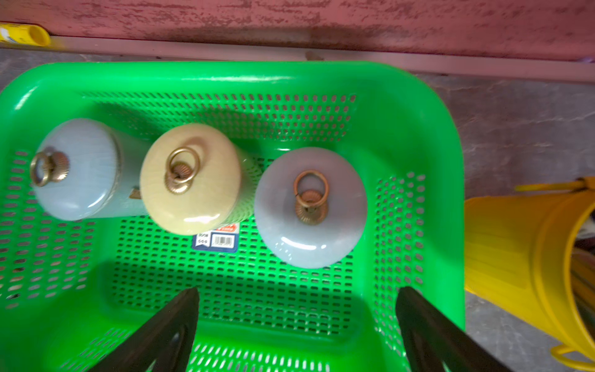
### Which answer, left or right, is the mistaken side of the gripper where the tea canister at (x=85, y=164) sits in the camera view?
Right.

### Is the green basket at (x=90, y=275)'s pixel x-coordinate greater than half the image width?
No.

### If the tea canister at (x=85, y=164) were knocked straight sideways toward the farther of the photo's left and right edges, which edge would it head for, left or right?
Right.

